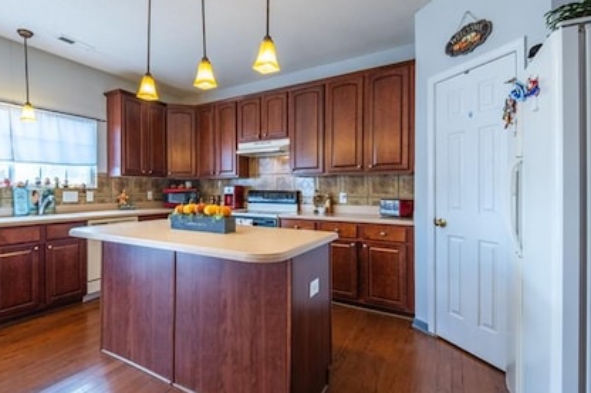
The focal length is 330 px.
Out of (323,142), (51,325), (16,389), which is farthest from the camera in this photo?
(323,142)

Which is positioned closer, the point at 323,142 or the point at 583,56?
the point at 583,56

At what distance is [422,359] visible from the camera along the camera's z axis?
100 inches

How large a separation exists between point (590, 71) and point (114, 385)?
104 inches

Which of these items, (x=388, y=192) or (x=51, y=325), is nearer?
(x=51, y=325)

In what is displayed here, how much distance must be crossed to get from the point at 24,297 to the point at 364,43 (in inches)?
163

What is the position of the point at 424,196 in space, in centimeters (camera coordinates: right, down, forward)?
(103, 0, 309)

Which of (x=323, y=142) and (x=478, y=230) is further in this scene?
(x=323, y=142)

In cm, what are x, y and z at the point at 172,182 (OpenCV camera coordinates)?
(-202, -23, 506)

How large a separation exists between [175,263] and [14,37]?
3030mm

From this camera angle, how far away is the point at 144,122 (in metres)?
4.21

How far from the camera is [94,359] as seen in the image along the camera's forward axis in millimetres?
2119

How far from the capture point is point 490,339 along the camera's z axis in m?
2.53

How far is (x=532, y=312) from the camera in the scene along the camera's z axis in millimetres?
1655

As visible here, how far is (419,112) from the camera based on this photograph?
3.10m

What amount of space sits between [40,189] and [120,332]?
2.12 m

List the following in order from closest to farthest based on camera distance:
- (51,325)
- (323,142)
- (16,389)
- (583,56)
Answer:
(583,56) < (16,389) < (51,325) < (323,142)

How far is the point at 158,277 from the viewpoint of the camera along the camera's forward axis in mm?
1940

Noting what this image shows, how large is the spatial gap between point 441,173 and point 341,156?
1152 mm

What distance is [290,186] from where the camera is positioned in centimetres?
446

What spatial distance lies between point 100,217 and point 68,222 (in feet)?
1.06

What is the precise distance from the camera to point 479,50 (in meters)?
2.59

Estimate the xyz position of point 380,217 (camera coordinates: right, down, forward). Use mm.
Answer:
(809, 218, 3656)
